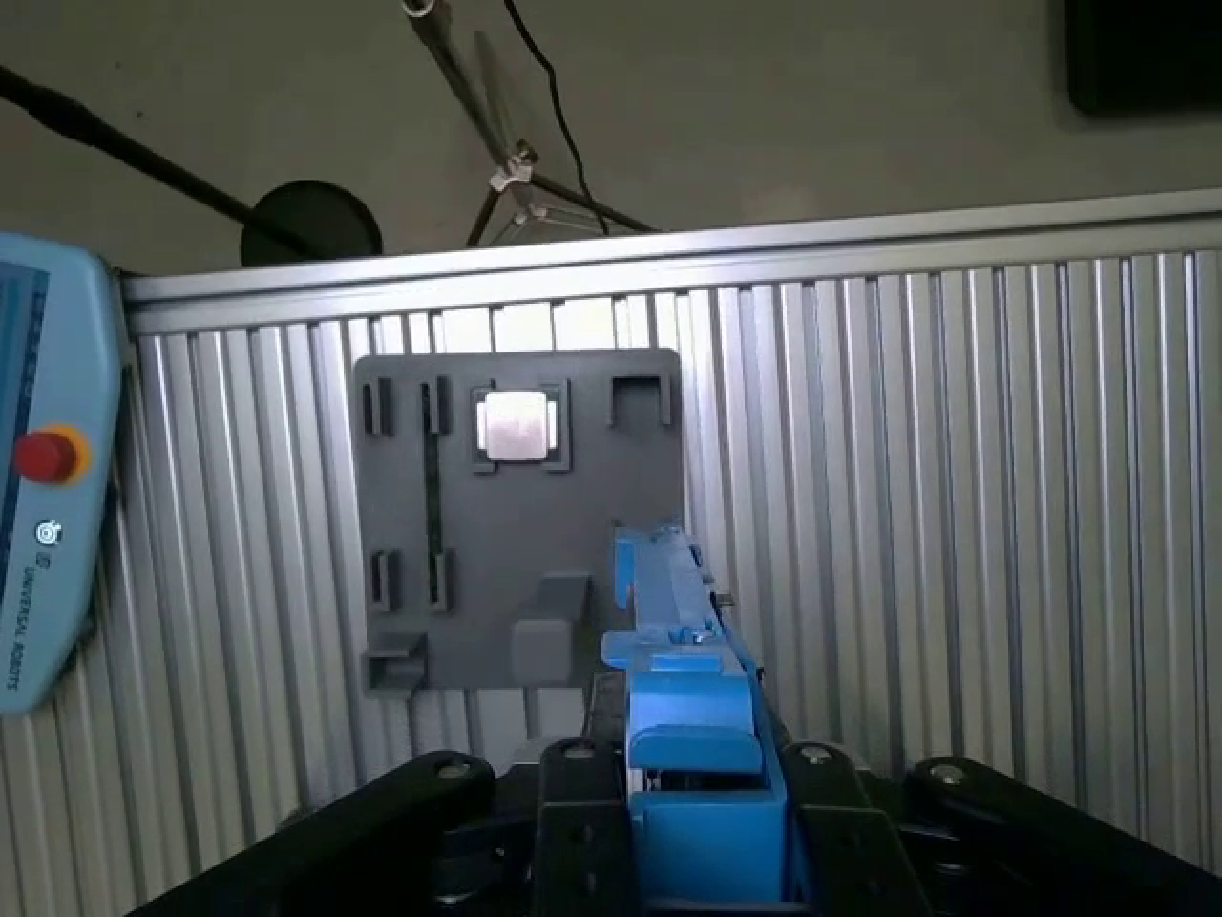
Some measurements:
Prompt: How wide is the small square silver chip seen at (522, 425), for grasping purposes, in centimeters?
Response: Somewhere near 4.3 cm.

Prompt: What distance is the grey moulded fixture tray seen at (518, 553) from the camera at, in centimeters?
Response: It's about 47.6 cm away.

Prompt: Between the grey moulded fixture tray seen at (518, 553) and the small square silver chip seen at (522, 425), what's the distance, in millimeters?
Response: About 81 mm, straight-line.

